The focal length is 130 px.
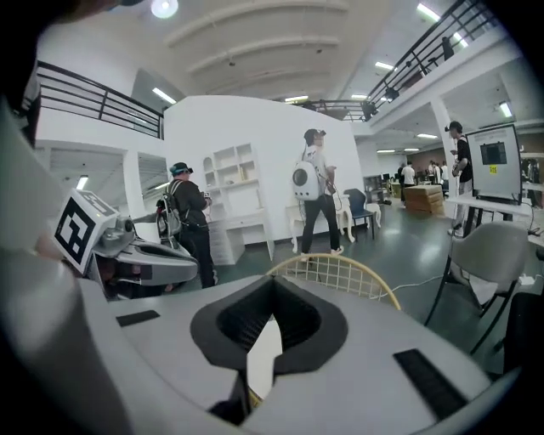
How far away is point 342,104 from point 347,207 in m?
4.061

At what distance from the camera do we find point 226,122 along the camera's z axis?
2.098 metres

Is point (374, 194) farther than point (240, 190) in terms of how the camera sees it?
Yes

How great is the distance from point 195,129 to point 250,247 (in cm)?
269.1

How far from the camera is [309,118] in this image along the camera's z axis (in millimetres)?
2006

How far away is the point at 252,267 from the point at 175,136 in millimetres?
3126

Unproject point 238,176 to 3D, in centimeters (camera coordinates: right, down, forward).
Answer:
(-63.5, -67.9, 224.6)

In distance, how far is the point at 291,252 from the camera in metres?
2.005

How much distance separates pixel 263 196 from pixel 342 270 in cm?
167.5

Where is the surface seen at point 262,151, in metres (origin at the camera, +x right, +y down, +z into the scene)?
(-0.199, -1.106, 2.163)

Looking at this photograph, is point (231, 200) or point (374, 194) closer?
point (231, 200)

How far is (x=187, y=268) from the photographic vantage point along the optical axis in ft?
0.494

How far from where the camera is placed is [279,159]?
7.126 feet

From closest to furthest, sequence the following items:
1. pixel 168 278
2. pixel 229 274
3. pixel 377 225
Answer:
pixel 168 278 → pixel 229 274 → pixel 377 225

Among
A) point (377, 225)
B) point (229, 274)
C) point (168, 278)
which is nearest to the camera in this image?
point (168, 278)

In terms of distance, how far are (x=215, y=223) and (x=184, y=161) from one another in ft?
5.369

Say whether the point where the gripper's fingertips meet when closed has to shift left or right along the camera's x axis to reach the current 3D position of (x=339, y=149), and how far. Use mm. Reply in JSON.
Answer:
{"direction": "right", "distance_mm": 1218}

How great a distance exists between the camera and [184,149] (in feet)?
7.297

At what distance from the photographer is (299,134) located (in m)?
2.074

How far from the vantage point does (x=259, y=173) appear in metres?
2.225

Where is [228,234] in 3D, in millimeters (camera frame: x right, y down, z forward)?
(-709, 322, 1946)

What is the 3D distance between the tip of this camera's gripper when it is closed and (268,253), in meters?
2.105

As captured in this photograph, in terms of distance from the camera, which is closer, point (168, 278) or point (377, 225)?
point (168, 278)

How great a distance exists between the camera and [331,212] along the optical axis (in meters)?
1.512

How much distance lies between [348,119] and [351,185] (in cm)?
318.2

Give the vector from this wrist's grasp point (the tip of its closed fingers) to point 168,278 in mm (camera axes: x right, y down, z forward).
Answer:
(-131, 32, 25)

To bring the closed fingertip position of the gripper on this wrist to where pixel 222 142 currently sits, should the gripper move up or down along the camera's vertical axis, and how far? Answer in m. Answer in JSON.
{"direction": "up", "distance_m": 1.405}
